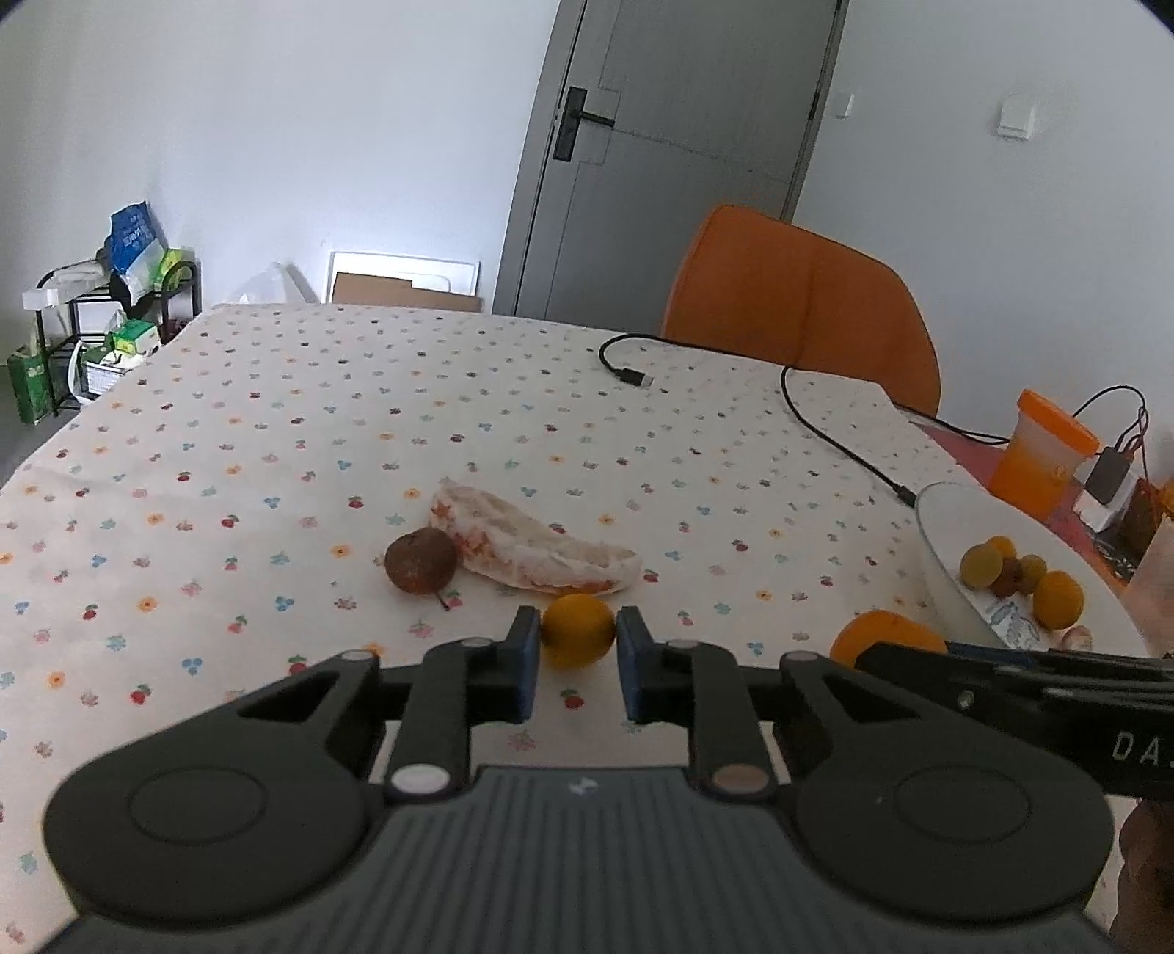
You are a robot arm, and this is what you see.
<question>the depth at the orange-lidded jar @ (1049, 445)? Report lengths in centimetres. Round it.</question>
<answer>37 cm</answer>
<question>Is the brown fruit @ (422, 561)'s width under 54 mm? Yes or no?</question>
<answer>yes</answer>
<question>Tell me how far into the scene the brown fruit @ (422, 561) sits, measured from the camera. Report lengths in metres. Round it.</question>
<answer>0.18 m</answer>
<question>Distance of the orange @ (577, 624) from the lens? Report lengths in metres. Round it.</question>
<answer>0.15 m</answer>
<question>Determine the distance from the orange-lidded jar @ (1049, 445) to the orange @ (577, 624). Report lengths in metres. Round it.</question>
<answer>0.50 m</answer>
